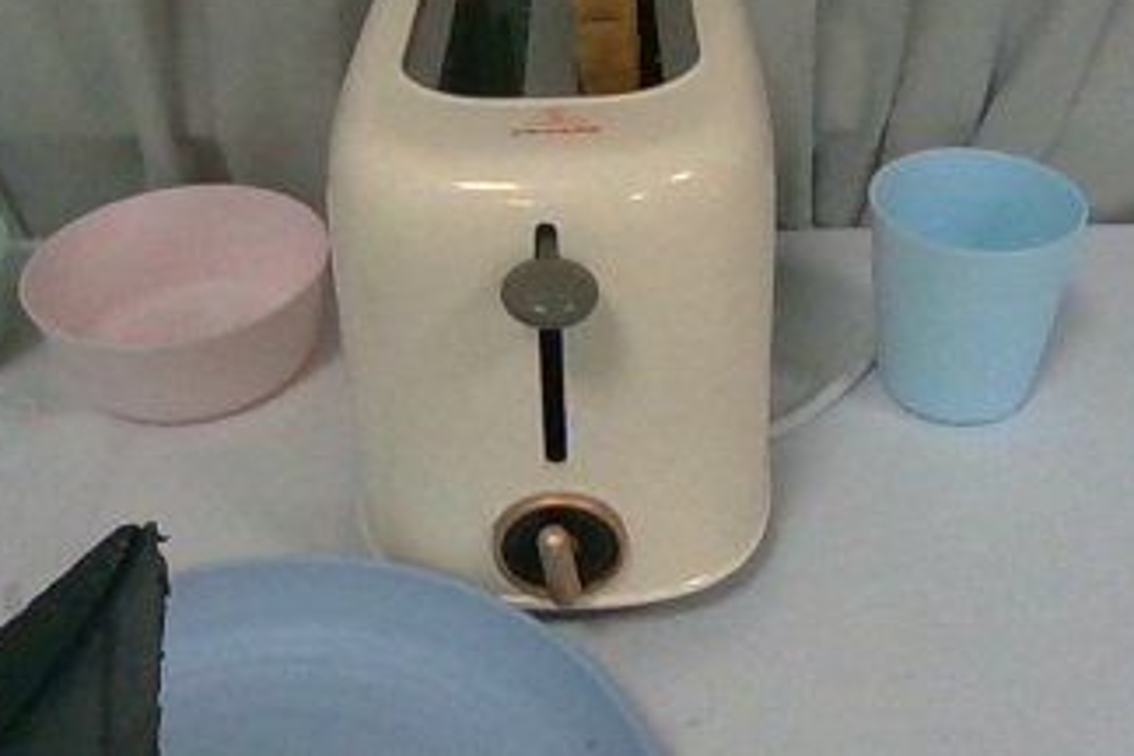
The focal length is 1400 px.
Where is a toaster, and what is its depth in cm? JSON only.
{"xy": [551, 253], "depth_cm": 36.3}
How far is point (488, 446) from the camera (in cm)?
39.7
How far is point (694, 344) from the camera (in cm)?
38.4
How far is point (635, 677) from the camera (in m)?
0.421
